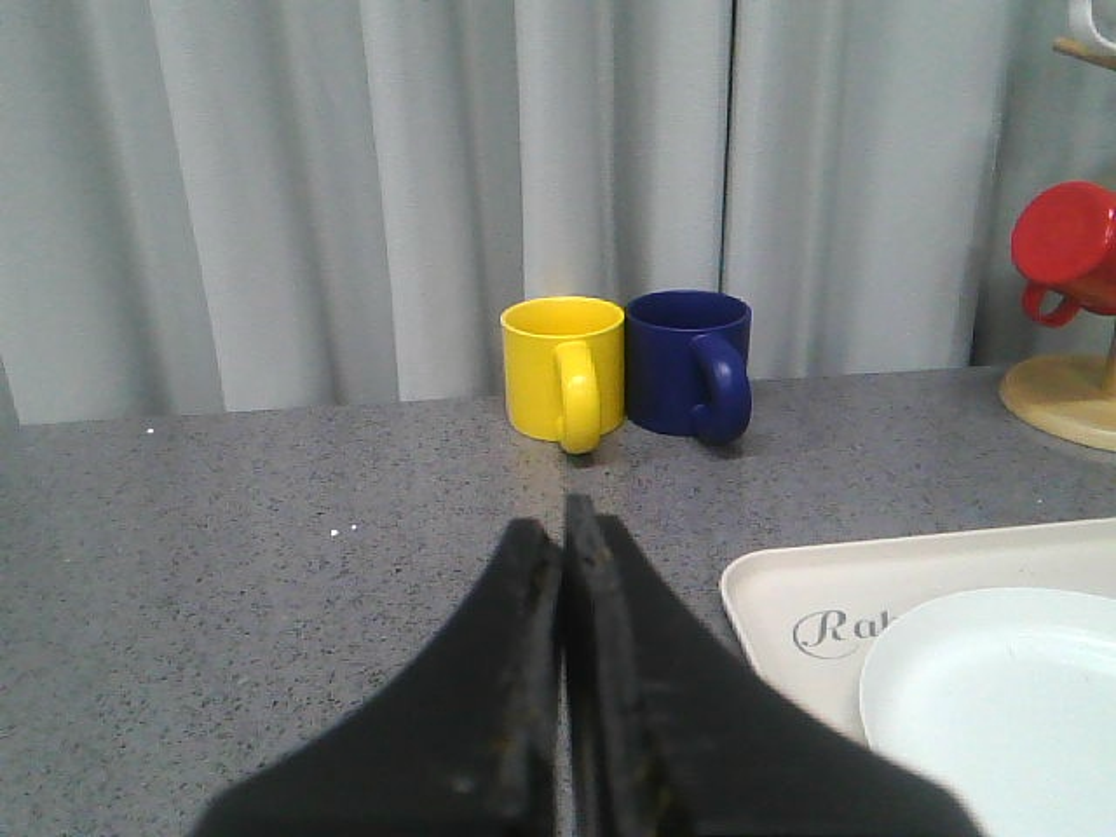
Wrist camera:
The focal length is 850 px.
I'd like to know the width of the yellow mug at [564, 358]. ~8.3 cm
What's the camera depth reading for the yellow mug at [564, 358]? ~56.1 cm
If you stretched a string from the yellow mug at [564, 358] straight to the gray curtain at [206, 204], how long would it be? ~28.1 cm
